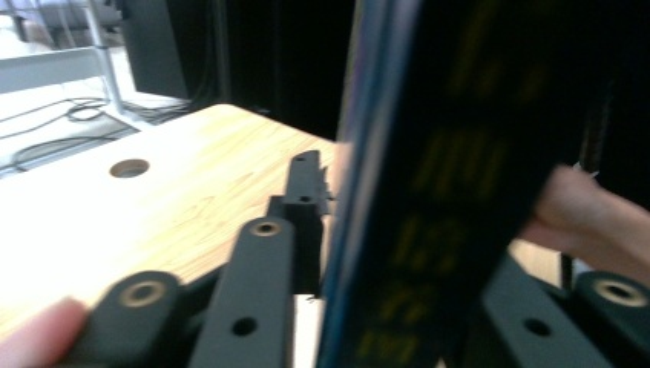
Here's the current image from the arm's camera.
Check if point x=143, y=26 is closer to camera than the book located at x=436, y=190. Nope.
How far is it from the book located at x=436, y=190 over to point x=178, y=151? 20.0 in.
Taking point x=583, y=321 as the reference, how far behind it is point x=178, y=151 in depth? 17.1 in.
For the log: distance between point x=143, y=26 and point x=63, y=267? 68.0 in.
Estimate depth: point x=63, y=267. 12.1 in.
